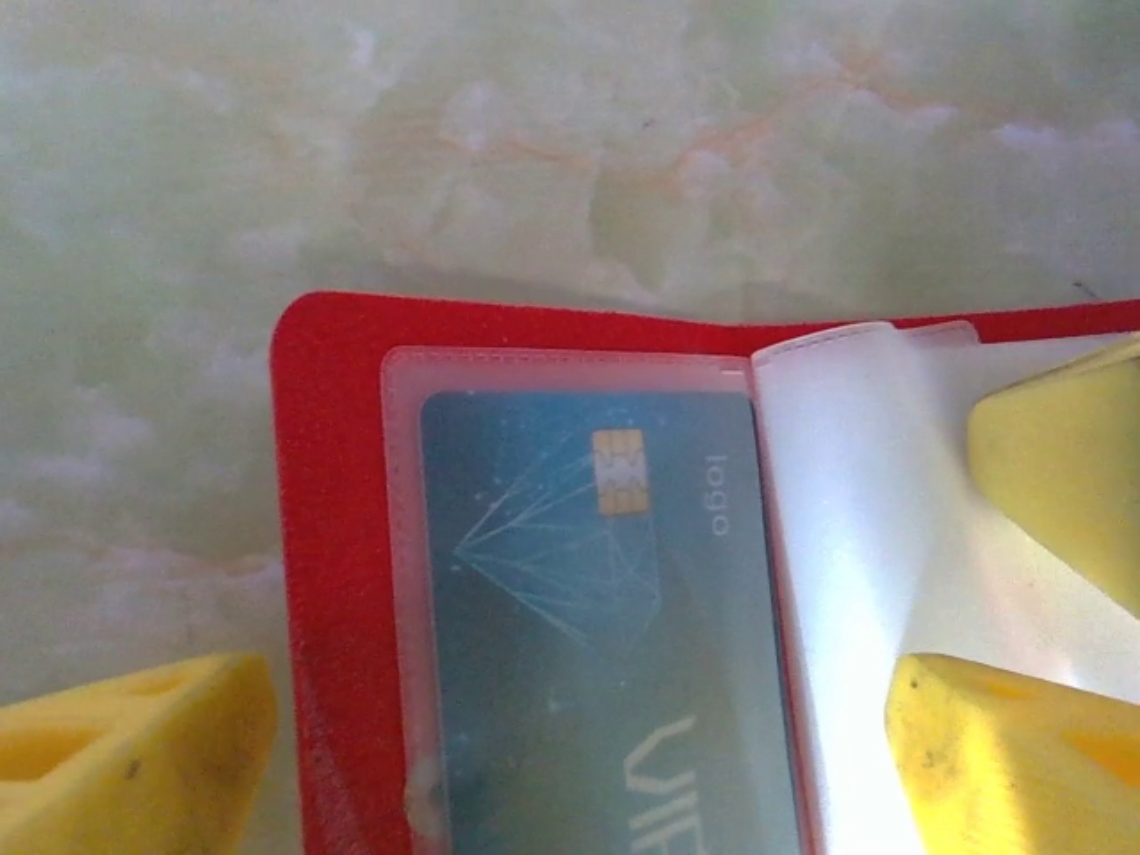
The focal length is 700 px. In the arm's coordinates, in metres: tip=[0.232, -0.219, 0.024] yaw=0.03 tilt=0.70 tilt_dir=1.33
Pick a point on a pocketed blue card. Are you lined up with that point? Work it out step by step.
Pocketed blue card: pixel (608, 645)
Going straight down, the gripper lands at: (574, 643)
Gap right in the picture ~ 0.005 m
Gap up in the picture ~ 0.000 m
Picture right, in the arm's axes = (cos(yaw), sin(yaw)) = (cos(0.03), sin(0.03)) = (1.000, 0.030)
Picture up, in the arm's axes = (-sin(yaw), cos(yaw)) = (-0.030, 1.000)
Move = gap right * picture right + gap up * picture up = 0.005 * (1.000, 0.030) + 0.000 * (-0.030, 1.000) = (0.005, 0.000) m
Target = tip + move = (0.232, -0.219) + (0.005, 0.000) = (0.237, -0.219) m
Length of the move = sqrt(0.005**2 + 0.000**2) = 0.005 m
Lined up (within 0.02 m)? 0.005 < 0.02, so yes
